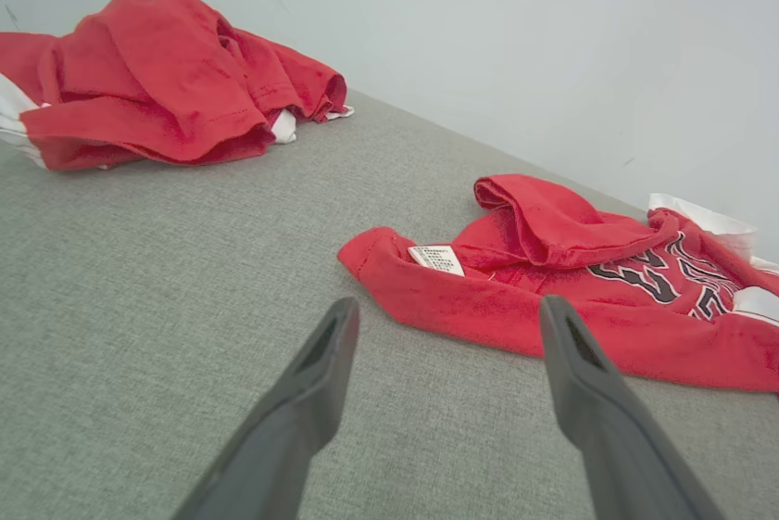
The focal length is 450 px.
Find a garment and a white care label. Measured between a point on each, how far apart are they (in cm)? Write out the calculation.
Garment: pixel (167, 87), depth ≈ 26.4 cm
White care label: pixel (442, 254), depth ≈ 23.9 cm
Offset across the image ≈ 19.4 cm
Depth offset = 26.4 - 23.9 = 2.5 cm
Straight-line distance = √(offset across the image² + depth offset²) = √(19.4² + 2.5²) = 19.6 cm
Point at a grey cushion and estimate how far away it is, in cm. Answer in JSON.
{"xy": [88, 305], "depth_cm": 18.5}
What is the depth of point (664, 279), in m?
0.334
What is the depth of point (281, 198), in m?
0.264
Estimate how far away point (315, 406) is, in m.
0.080
